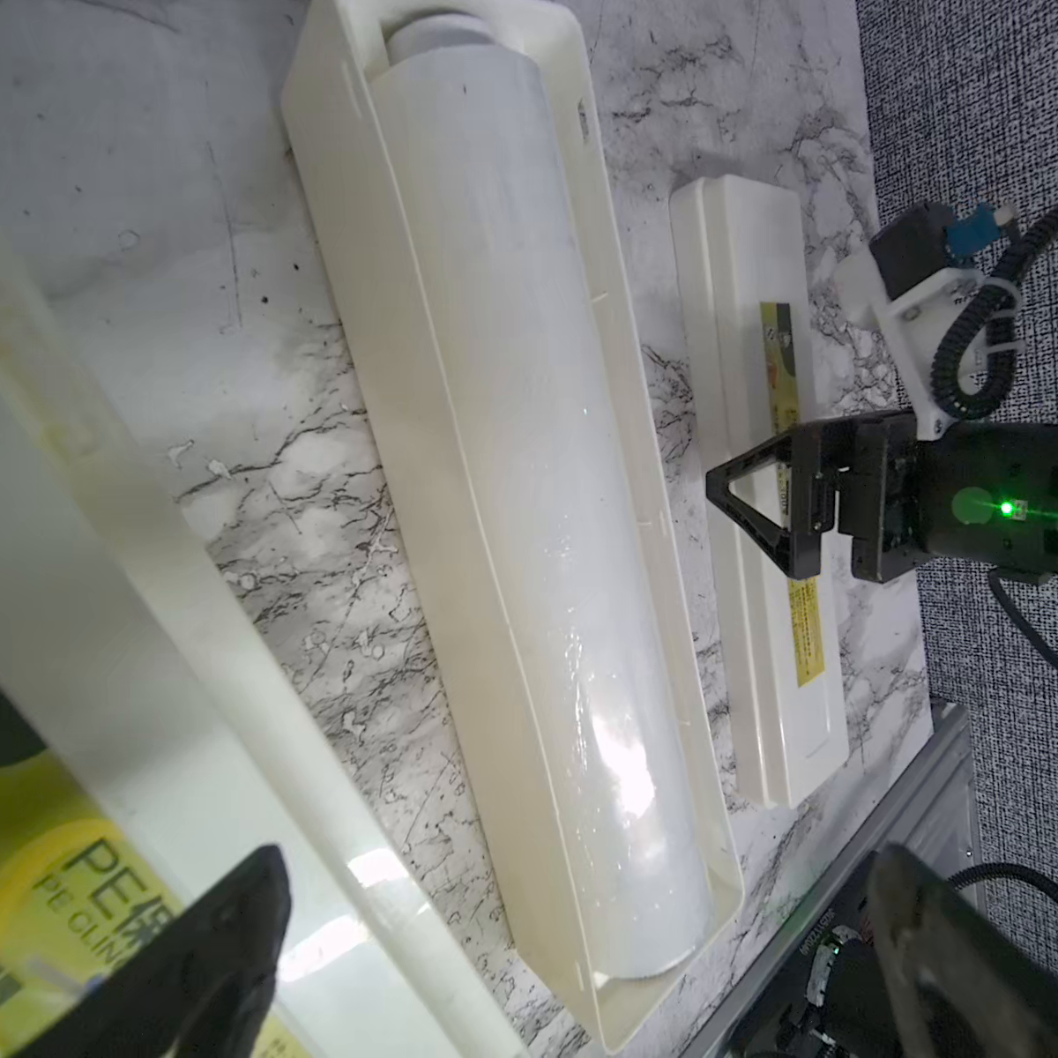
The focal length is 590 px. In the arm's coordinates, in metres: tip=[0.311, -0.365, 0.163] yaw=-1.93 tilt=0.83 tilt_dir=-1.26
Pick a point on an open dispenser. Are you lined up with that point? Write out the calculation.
Open dispenser: pixel (397, 367)
Where the gripper would land if it went straight down: (297, 697)
Error right in the image: about 0.019 m
Error up in the image: about 0.103 m
Image right, in the arm's axes = (cos(yaw), sin(yaw)) = (cos(-1.93), sin(-1.93)) = (-0.352, -0.936)
Image up, in the arm's axes = (-sin(yaw), cos(yaw)) = (0.936, -0.352)
Move = error right * image right + error up * image up = 0.019 * (-0.352, -0.936) + 0.103 * (0.936, -0.352) = (0.090, -0.054) m
New position = tip + move = (0.311, -0.365) + (0.090, -0.054) = (0.401, -0.419) m
Distance to move = sqrt(0.090^2 + (-0.054)^2) = 0.105 m
Lined up (within 0.02 m)? 0.105 >= 0.02, so no
